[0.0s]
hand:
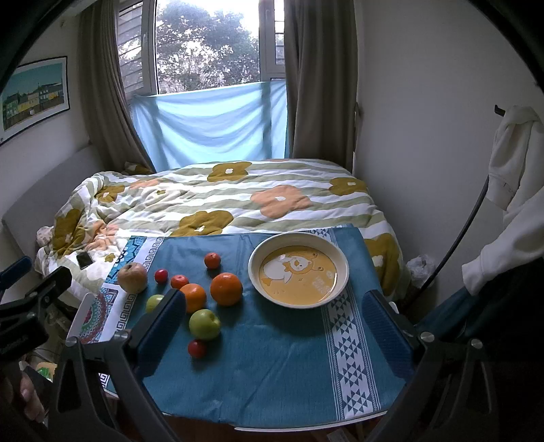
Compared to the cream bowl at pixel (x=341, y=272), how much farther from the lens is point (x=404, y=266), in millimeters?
311
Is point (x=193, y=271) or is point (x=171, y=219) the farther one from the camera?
point (x=171, y=219)
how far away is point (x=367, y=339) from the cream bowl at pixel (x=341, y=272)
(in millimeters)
146
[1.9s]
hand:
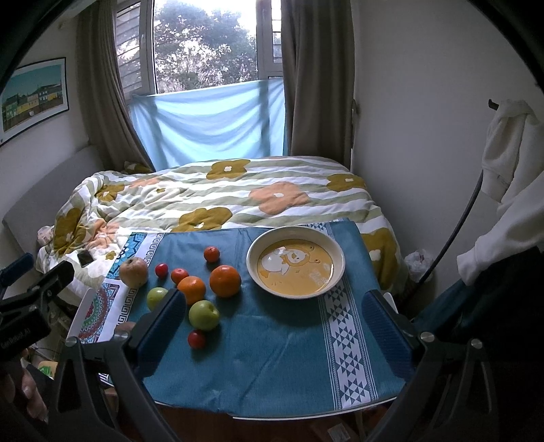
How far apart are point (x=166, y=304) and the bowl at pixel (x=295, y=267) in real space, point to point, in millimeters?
361
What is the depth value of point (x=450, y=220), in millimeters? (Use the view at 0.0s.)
605
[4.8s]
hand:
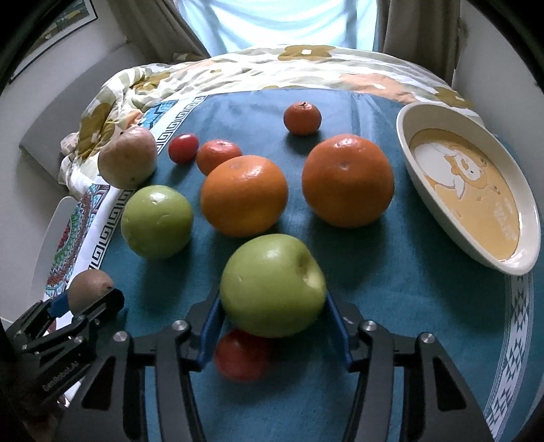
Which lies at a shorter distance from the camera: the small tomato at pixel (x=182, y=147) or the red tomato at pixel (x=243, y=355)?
red tomato
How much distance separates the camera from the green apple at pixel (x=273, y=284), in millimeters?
86
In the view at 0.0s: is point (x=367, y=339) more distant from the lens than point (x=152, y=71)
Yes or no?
No.
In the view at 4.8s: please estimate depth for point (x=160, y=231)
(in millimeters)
118
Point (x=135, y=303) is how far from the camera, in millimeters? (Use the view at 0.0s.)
360
